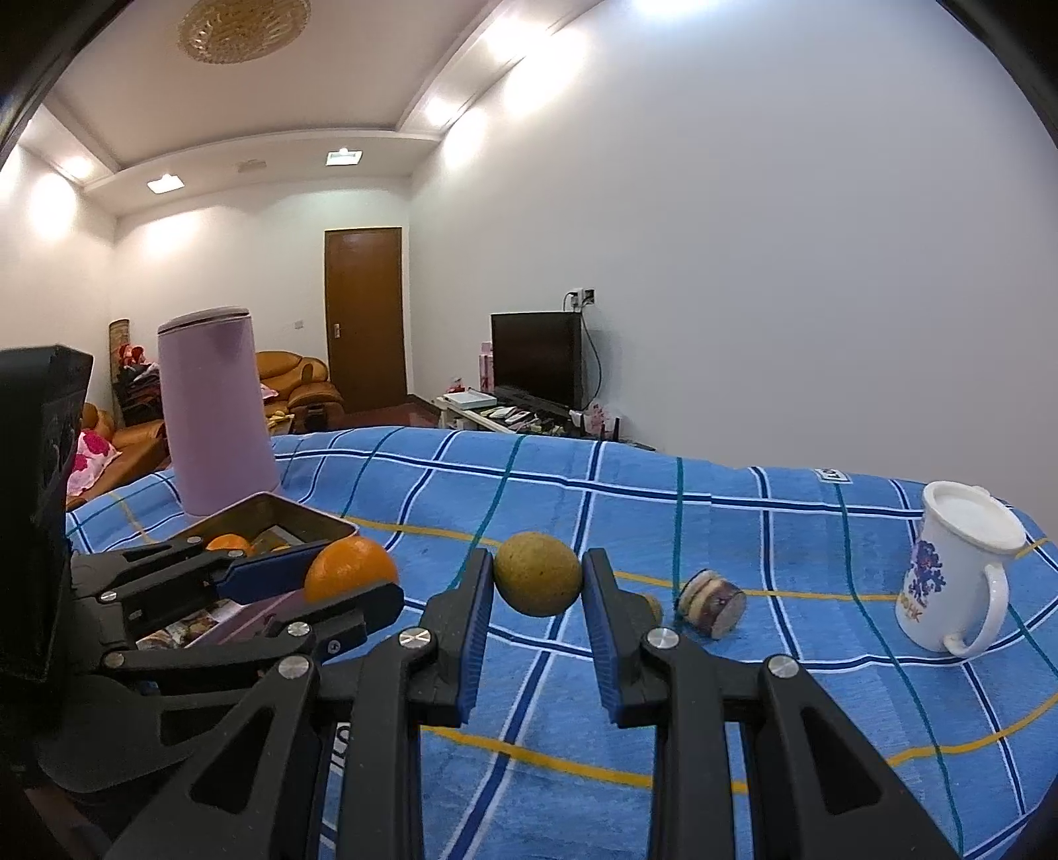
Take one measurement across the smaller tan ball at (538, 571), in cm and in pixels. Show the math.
True size: about 2.4 cm
Opposite edges: (538, 533), (538, 616)
Size in pixels = 616 - 533 = 83 px
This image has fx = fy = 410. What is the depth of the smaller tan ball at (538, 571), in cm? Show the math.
Distance from the camera = focal length * true size / size in pixels = 410 * 2.4 / 83 = 11.9 cm
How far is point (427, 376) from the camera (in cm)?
385.3
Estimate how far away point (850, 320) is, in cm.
83.5
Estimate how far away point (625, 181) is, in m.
1.399
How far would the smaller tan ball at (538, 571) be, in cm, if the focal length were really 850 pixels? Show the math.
Distance from the camera = focal length * true size / size in pixels = 850 * 2.4 / 83 = 24.6 cm
